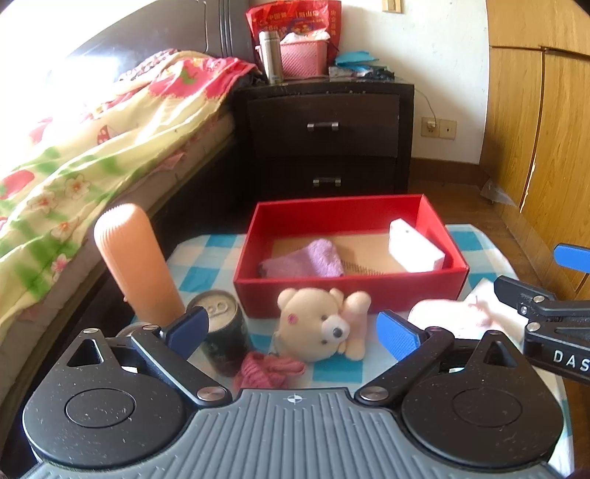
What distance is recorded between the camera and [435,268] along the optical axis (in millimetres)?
319

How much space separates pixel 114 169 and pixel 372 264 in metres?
0.457

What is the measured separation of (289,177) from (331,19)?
0.667m

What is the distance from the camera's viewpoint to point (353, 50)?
884 mm

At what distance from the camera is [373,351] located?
0.293 metres

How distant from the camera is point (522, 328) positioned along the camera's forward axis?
0.733 feet

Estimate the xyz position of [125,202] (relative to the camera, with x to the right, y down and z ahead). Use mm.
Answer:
(-281, -76, 391)

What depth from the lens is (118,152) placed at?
402mm

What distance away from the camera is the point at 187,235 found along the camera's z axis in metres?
0.563

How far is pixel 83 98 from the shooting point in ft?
2.547

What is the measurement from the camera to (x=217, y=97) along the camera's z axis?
25.61 inches

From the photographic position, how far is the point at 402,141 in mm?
726

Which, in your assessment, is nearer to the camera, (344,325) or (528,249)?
(344,325)

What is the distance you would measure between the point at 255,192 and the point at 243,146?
0.566ft

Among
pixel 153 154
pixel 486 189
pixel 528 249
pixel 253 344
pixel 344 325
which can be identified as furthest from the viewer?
pixel 486 189

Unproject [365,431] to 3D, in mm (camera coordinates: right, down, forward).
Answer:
(14, 37, 45)

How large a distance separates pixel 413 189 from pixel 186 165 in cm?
91.8

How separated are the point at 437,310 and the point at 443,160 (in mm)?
1099

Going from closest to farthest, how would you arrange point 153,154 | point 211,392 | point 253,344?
point 211,392 → point 253,344 → point 153,154

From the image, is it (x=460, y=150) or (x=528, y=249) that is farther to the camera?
(x=460, y=150)

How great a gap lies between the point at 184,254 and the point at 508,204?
43.17 inches

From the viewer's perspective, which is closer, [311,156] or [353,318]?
[353,318]

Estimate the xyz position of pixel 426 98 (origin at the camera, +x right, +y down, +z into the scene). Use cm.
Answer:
(56.2, -64.0, 94.6)
